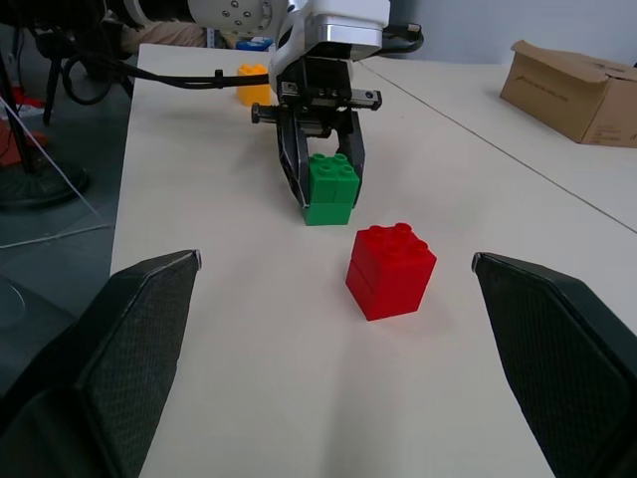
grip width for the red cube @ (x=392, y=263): 4.1 cm
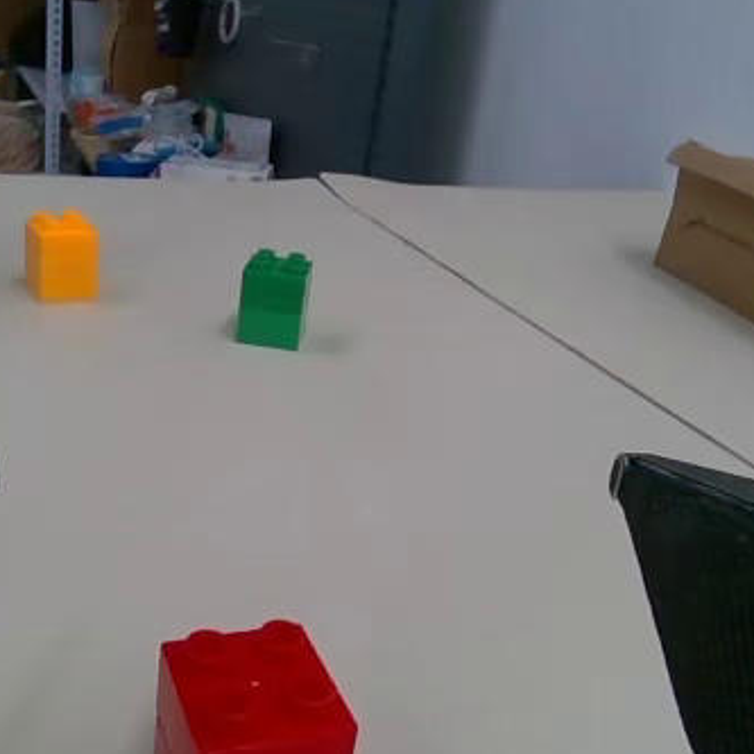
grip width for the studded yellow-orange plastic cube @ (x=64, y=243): 3.7 cm
